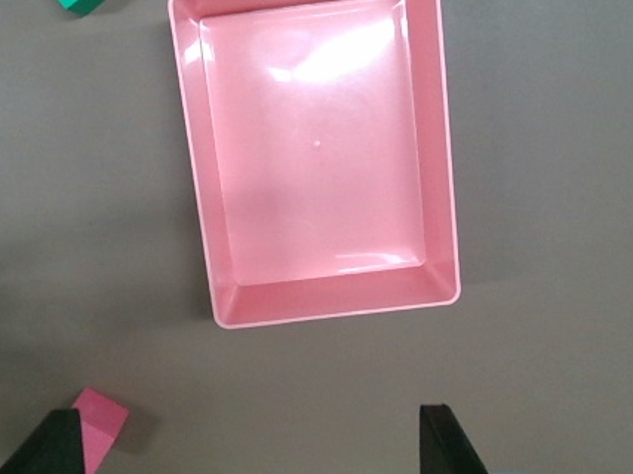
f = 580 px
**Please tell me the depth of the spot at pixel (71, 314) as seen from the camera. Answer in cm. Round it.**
66 centimeters.

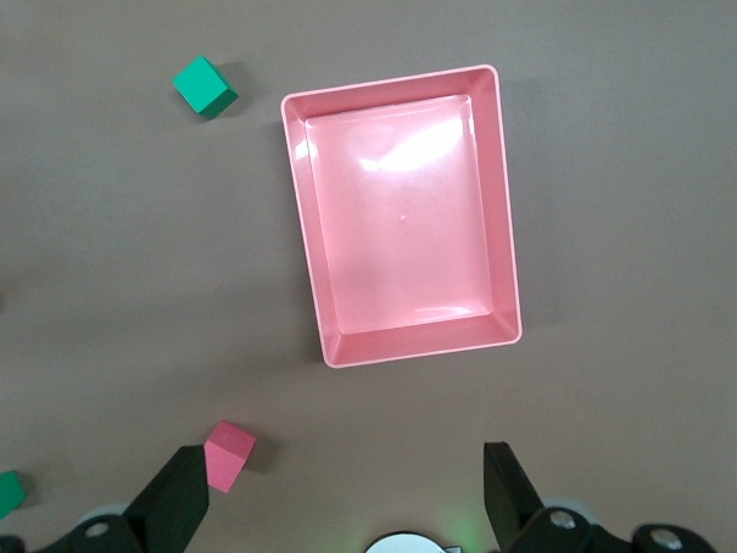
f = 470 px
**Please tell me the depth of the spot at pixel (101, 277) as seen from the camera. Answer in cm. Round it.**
66 centimeters.

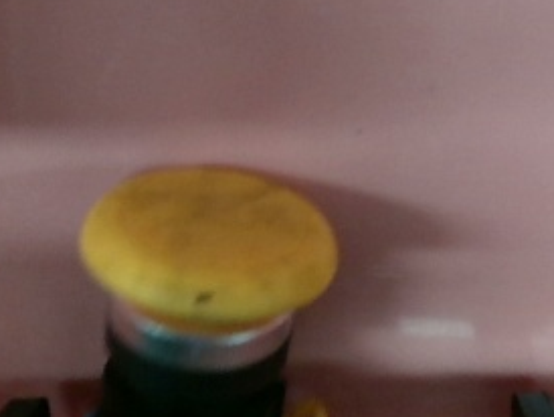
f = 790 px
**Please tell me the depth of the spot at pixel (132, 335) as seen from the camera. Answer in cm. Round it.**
12 centimeters.

